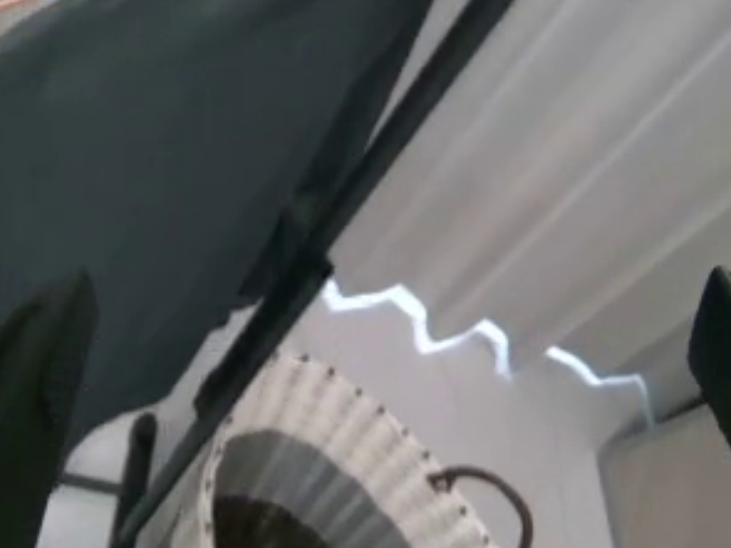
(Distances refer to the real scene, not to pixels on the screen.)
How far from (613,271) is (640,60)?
444 mm

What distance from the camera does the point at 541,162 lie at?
126.1 centimetres

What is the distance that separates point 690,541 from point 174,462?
1.003m

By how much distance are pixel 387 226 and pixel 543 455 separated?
0.580 metres

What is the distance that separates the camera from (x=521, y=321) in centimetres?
158.9

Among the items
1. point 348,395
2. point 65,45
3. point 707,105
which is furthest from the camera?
point 707,105

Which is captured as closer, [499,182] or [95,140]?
[95,140]

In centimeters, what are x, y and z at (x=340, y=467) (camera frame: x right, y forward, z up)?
(-3.3, 101.0, -24.6)

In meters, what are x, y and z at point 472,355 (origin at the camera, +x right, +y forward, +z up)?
(0.213, 1.635, -0.167)

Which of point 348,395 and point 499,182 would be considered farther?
point 499,182

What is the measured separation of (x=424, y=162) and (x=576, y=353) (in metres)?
0.634

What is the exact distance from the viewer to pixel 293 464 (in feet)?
3.419

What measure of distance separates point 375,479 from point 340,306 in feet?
1.951

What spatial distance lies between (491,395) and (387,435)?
713mm

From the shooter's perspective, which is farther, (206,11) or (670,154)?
(670,154)

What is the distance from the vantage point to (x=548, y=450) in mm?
1610

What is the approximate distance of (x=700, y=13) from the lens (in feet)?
3.419

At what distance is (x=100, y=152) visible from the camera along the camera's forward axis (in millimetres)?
414

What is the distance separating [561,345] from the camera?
1655 mm

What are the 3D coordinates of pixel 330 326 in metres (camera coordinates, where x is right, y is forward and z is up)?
(-0.069, 1.517, -0.099)

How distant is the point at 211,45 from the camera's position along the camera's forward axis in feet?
1.332

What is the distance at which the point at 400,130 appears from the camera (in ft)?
1.705

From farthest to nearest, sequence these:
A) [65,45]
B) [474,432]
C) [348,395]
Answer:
[474,432] > [348,395] > [65,45]
